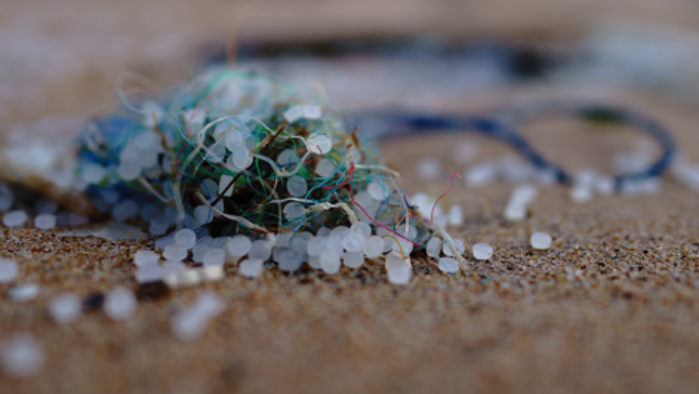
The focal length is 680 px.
Q: What's the real length of the tangled fishing net at 243,165, longest dimension?
A: ~0.072 m.
Q: How far away does the tangled fishing net at 243,165 sit from the point where this was shot?
A: ~0.119 m.
